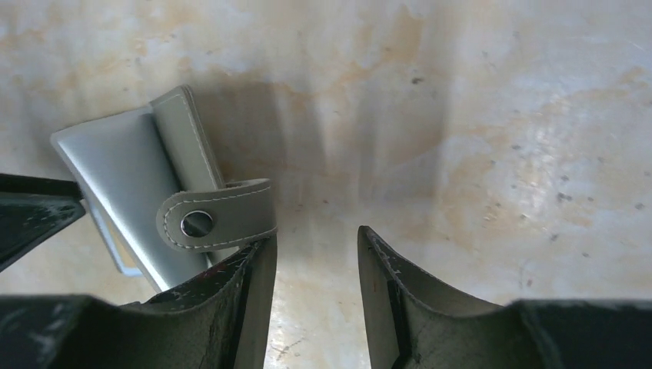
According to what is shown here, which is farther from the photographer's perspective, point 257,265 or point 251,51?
point 251,51

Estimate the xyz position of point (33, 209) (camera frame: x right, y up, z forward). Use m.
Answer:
(-0.159, -0.012, 0.179)

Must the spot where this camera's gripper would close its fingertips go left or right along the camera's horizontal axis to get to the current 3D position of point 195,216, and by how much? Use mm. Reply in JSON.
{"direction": "left", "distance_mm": 37}

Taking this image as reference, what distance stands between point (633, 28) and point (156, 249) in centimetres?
19.4

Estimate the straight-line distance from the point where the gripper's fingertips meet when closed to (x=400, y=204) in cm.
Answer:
4.0

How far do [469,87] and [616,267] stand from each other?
0.305ft

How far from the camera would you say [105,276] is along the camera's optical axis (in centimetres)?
25.3

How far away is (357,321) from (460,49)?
0.144 meters

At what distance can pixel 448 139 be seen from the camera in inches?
5.37

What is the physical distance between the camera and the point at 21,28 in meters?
0.197

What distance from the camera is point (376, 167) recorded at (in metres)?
0.151

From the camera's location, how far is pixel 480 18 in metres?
0.119

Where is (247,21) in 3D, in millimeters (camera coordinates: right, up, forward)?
(-36, 74, 149)

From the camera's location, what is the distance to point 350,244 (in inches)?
6.65

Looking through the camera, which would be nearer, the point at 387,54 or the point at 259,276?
the point at 259,276

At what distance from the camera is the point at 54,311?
0.106ft

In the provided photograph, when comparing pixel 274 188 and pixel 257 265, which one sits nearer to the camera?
pixel 257 265

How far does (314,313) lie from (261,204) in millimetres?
101

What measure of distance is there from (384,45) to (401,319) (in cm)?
10.6

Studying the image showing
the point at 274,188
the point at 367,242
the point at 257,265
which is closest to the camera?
the point at 257,265

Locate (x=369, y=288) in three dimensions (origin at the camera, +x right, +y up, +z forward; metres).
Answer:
(0.015, -0.035, 0.113)

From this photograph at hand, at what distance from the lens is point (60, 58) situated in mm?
194

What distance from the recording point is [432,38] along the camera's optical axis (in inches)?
4.97

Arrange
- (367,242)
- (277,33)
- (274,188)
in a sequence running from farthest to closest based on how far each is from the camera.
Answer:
(274,188) → (277,33) → (367,242)

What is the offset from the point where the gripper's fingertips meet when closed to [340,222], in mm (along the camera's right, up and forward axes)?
(11, 3, 18)

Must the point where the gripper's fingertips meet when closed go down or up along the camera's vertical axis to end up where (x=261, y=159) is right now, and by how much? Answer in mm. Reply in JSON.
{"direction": "up", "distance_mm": 34}

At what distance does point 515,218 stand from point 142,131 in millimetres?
169
